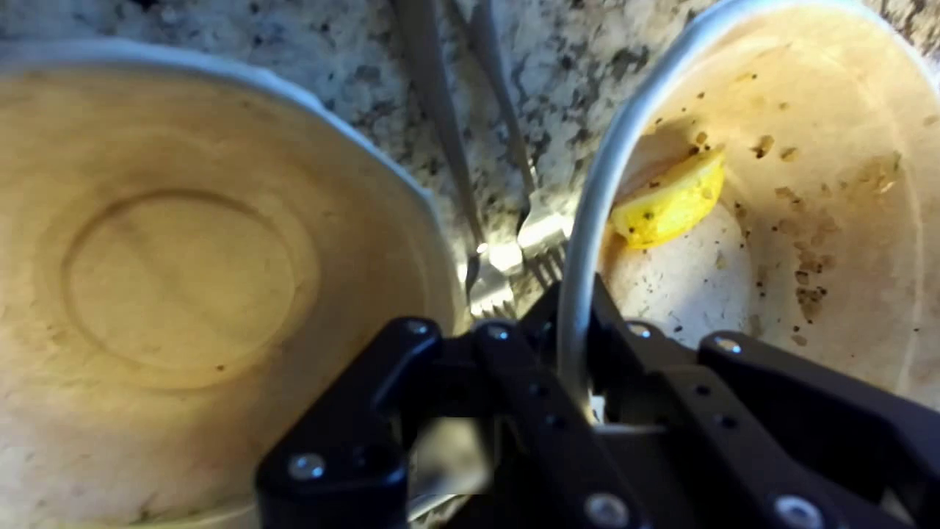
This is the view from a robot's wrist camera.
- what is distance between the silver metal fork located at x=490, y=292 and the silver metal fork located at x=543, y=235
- about 4.2 centimeters
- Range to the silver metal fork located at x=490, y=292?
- about 29.3 centimeters
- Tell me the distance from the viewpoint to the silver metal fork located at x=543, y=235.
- about 29.0 centimeters
